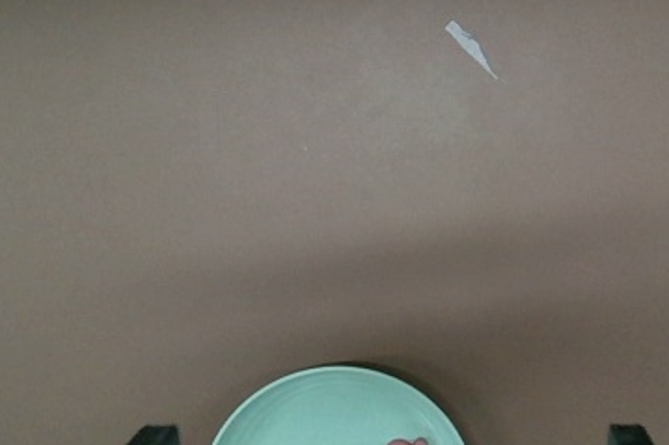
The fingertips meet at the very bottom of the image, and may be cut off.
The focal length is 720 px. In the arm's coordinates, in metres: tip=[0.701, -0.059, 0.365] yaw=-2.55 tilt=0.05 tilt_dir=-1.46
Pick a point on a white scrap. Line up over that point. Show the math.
White scrap: at (455, 28)
Where the gripper would land: (417, 230)
Error right in the image ≈ 0.031 m
Error up in the image ≈ 0.150 m
Image right, in the arm's axes = (cos(yaw), sin(yaw)) = (cos(-2.55), sin(-2.55)) = (-0.830, -0.558)
Image up, in the arm's axes = (-sin(yaw), cos(yaw)) = (0.558, -0.830)
Move = error right * image right + error up * image up = 0.031 * (-0.830, -0.558) + 0.150 * (0.558, -0.830) = (0.058, -0.142) m
Goal = tip + move = (0.701, -0.059) + (0.058, -0.142) = (0.759, -0.201) m
Length of the move = sqrt(0.058^2 + (-0.142)^2) = 0.153 m
Lined up already (within 0.02 m)? 0.153 >= 0.02, so no
